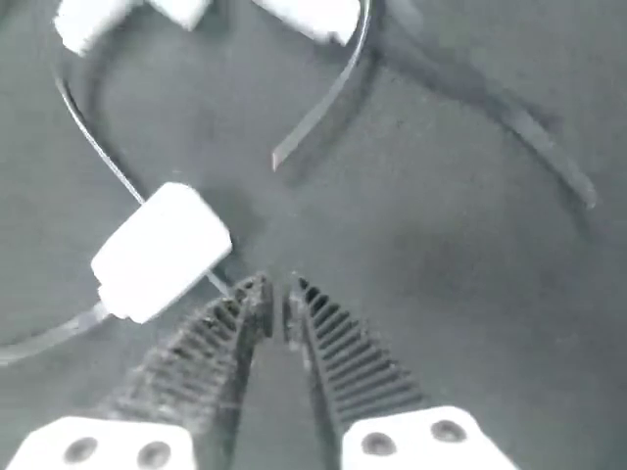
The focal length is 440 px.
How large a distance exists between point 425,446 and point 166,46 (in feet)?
0.635

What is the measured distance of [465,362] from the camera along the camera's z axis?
0.195 metres

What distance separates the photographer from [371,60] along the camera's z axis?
0.660ft

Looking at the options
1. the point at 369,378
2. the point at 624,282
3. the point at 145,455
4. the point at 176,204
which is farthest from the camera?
the point at 624,282

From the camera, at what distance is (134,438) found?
0.237 feet

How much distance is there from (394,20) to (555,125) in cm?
8.6

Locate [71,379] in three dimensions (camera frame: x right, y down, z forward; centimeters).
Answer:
(-10.4, 6.6, 19.7)

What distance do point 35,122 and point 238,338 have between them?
0.161m

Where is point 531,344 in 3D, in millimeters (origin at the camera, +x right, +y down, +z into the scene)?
(98, 50, 195)

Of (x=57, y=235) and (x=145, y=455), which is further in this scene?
(x=57, y=235)

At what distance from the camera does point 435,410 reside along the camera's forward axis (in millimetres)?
82

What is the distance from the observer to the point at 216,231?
17.4 centimetres

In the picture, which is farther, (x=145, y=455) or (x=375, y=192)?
(x=375, y=192)

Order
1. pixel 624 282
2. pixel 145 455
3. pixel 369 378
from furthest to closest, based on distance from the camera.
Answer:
pixel 624 282 > pixel 369 378 > pixel 145 455

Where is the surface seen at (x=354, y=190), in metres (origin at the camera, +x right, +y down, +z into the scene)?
(0.021, -0.017, 0.199)

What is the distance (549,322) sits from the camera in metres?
0.196

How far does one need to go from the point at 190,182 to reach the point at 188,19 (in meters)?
0.073

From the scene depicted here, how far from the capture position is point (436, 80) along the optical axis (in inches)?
7.89

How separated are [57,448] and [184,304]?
0.420 ft

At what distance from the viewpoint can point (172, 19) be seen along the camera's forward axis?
0.203 m

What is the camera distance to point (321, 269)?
19.7 centimetres

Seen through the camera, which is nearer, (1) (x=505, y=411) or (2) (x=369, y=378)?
(2) (x=369, y=378)

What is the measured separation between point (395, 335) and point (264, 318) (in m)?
0.089
